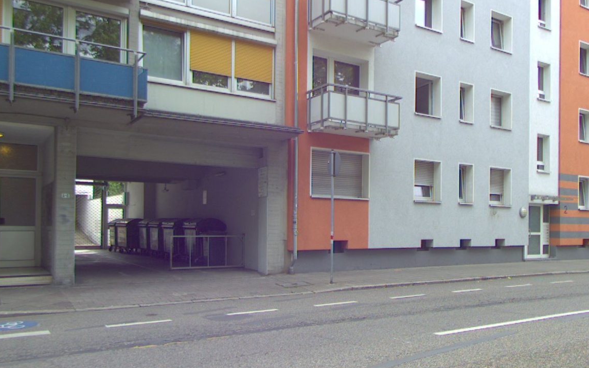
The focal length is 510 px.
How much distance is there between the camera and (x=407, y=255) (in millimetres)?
16472

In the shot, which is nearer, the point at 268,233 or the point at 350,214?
the point at 268,233

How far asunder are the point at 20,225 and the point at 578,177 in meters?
21.9

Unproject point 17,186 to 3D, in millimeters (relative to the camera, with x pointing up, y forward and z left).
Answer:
(-69, 12689, 7007)

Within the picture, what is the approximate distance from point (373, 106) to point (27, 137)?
30.0 ft

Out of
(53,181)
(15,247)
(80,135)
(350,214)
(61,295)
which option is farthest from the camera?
(350,214)

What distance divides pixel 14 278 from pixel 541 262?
53.4ft

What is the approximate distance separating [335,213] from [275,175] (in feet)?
6.99

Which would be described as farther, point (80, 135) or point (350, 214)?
point (350, 214)

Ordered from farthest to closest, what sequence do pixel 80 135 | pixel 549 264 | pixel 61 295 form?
pixel 549 264, pixel 80 135, pixel 61 295

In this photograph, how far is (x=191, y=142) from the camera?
13223mm

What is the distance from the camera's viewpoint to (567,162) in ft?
70.0

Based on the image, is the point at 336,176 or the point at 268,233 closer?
the point at 268,233

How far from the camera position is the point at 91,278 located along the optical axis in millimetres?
11103

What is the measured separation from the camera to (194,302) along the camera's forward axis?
9.24 meters

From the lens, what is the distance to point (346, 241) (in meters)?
14.9

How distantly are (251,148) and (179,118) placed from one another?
3.01m

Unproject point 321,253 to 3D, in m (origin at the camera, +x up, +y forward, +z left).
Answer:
(-1.94, 14.60, -0.77)

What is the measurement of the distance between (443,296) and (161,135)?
7666mm

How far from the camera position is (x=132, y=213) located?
76.9 feet

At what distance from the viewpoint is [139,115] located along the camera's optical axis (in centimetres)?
1132

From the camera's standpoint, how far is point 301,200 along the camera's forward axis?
14.1m

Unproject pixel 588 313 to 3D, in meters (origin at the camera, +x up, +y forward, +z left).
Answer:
(-1.99, 8.08, -4.71)
